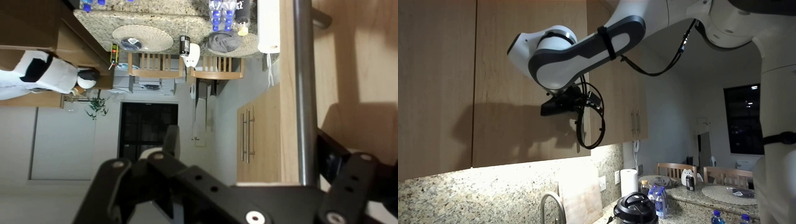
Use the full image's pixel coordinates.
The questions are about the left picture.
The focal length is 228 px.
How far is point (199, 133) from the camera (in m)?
4.643
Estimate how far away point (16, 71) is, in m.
2.930
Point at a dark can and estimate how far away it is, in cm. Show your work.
Pixel: (184, 46)
Edges: (184, 57), (185, 36)
Size in pixels = sqrt((185 - 184)^2 + (57 - 36)^2) = 21 px
True size ≈ 12.9 cm
Depth = focal length * true size / size in pixels = 228 * 12.9 / 21 = 140.1 cm
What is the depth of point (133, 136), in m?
5.014
